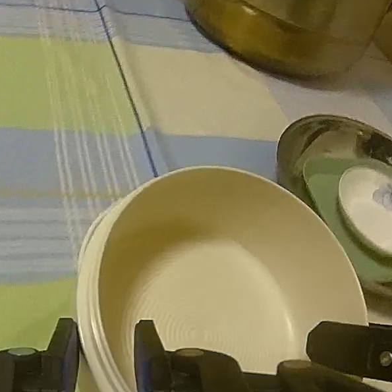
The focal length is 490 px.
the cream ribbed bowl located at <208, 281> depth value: 0.205 m
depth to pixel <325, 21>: 0.507 m
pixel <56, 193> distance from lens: 0.351 m
